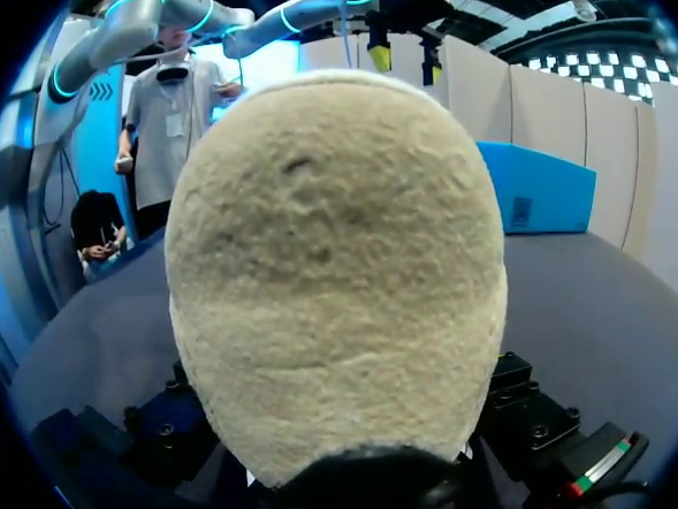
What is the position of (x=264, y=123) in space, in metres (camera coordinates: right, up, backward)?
(-0.015, 0.025, -0.041)

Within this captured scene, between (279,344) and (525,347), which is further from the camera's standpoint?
(525,347)

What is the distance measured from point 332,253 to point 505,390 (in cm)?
6.9

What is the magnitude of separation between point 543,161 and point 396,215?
1.340 ft

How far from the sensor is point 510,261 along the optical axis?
0.23m

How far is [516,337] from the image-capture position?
0.434ft

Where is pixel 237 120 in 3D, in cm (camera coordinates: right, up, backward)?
(-2.2, 2.8, -4.3)

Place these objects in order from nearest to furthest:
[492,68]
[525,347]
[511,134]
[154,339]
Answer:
1. [525,347]
2. [154,339]
3. [492,68]
4. [511,134]

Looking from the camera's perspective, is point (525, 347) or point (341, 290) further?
point (525, 347)

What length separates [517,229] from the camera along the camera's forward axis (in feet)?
1.02

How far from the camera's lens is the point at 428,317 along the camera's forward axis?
1.80 inches

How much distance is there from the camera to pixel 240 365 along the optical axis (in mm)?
44

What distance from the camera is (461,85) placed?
1.32 metres

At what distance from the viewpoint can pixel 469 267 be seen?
1.86 inches

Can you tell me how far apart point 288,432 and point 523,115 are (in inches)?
99.51

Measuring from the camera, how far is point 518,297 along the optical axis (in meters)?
0.17

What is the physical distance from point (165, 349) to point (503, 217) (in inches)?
17.43

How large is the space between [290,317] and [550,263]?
332 mm

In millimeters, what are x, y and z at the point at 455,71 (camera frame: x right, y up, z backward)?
(833, 1357, -1259)

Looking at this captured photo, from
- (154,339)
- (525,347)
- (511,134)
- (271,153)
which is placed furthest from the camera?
(511,134)

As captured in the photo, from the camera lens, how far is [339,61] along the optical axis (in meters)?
1.46

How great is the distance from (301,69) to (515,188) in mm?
1976

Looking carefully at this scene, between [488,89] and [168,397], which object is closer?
[168,397]
